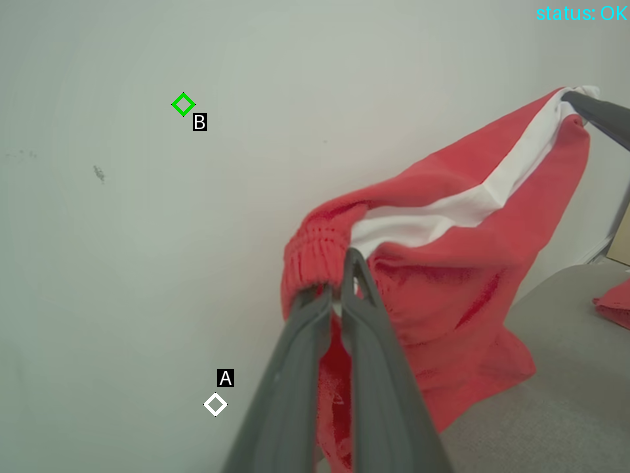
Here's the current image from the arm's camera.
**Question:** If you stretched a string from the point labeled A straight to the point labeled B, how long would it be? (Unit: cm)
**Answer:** 28.4

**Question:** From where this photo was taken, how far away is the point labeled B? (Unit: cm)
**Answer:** 22.7

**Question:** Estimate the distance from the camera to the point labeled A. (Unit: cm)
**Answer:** 32.7

